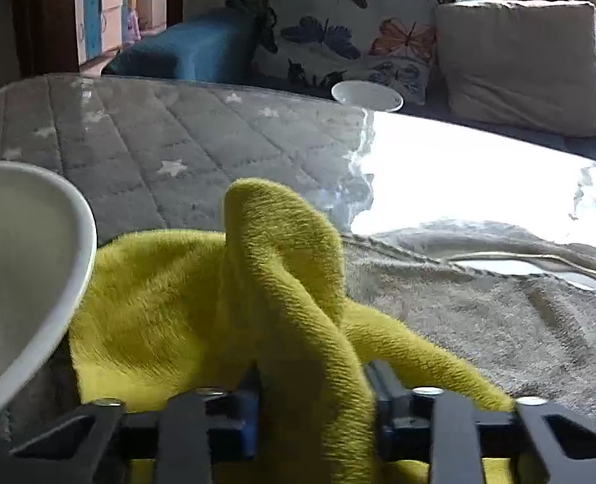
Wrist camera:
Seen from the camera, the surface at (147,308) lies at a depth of 0.19 m.
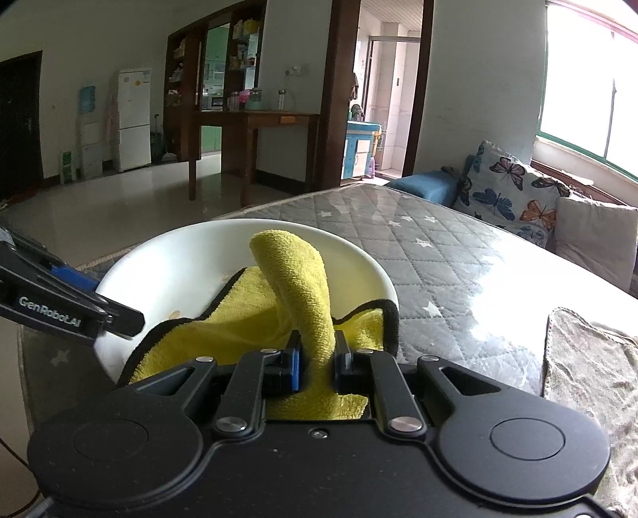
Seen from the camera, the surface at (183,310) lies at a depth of 0.23 m.
